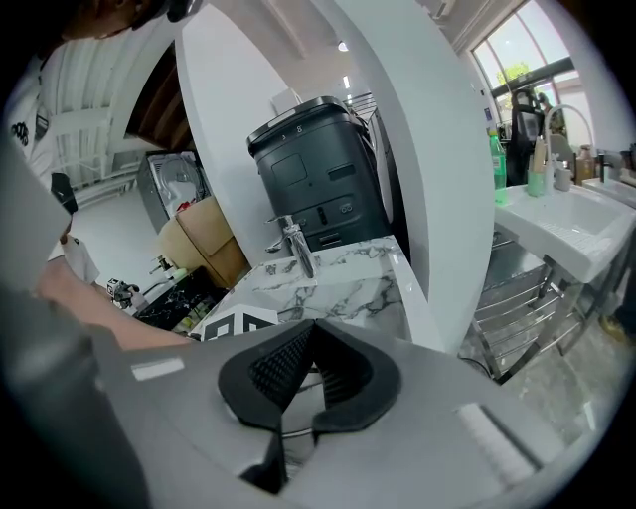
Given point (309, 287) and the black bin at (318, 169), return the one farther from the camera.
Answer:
black bin at (318, 169)
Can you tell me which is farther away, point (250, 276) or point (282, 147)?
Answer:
point (282, 147)
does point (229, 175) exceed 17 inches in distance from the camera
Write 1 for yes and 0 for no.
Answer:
1
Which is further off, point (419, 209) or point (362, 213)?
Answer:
point (362, 213)
